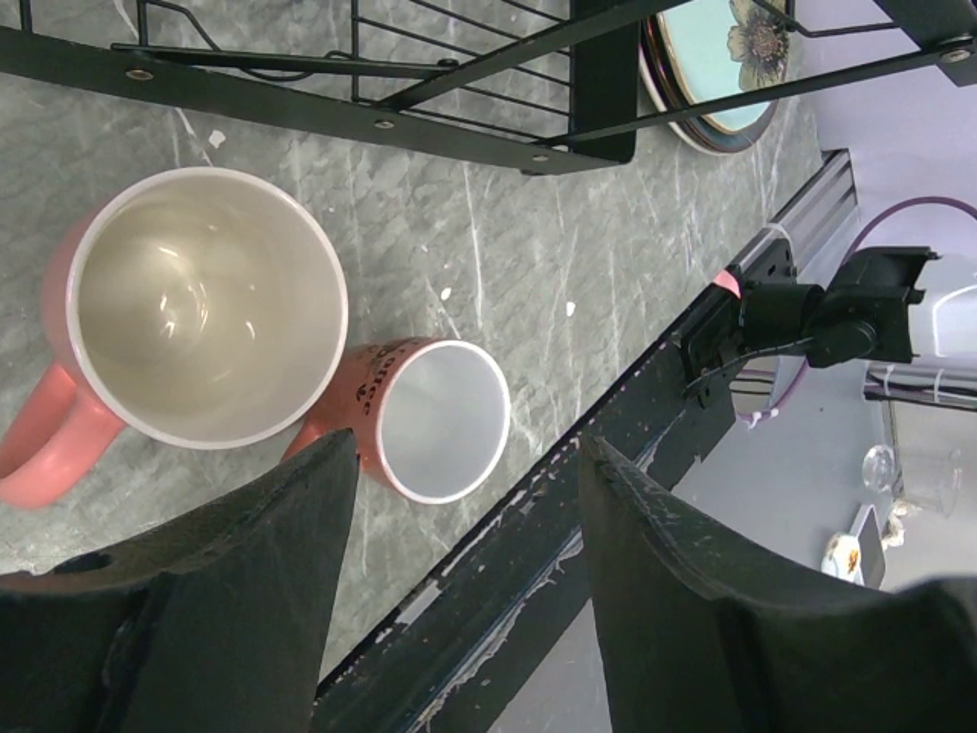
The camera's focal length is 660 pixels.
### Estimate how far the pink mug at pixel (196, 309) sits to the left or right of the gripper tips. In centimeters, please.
Estimate: 12.1 centimeters left.

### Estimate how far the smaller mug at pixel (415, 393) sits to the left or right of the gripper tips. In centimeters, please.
Estimate: 3.4 centimeters left.

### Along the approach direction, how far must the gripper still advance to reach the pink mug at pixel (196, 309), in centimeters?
The pink mug at pixel (196, 309) is 11.4 centimeters ahead.

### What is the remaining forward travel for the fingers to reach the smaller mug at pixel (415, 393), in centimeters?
12.1 centimeters along the approach axis.

